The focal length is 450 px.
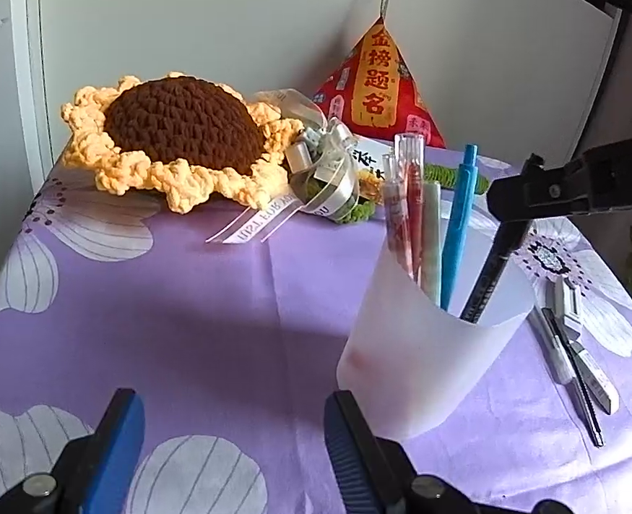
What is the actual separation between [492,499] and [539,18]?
815 mm

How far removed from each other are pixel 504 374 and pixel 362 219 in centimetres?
17.3

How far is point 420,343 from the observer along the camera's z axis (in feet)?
0.58

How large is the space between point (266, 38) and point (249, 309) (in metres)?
0.50

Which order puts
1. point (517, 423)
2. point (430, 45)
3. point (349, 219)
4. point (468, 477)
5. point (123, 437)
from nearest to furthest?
point (123, 437) < point (468, 477) < point (517, 423) < point (349, 219) < point (430, 45)

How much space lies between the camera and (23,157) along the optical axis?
56.1cm

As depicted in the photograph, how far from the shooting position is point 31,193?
0.60 m

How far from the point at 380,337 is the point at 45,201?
0.940 ft

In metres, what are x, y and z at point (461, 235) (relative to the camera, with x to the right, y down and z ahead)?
(0.073, -0.011, 0.212)

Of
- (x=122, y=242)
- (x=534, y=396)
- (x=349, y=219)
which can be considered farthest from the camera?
(x=349, y=219)

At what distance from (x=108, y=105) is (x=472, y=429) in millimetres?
377

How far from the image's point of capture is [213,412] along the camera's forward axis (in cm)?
21.0

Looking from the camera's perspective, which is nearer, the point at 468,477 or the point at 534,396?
the point at 468,477

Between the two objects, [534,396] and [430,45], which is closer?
[534,396]

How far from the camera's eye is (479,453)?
0.23 m

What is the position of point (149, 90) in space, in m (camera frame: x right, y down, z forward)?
(-0.130, -0.138, 0.325)

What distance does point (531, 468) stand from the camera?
22.3cm

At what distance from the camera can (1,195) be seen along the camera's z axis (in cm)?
58.7

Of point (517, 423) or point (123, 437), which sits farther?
point (517, 423)

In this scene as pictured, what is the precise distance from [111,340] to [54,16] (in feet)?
1.81

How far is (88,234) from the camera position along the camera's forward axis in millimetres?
296

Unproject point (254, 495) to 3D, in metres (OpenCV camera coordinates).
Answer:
(-0.025, 0.108, 0.180)

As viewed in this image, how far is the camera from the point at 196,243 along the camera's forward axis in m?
0.31
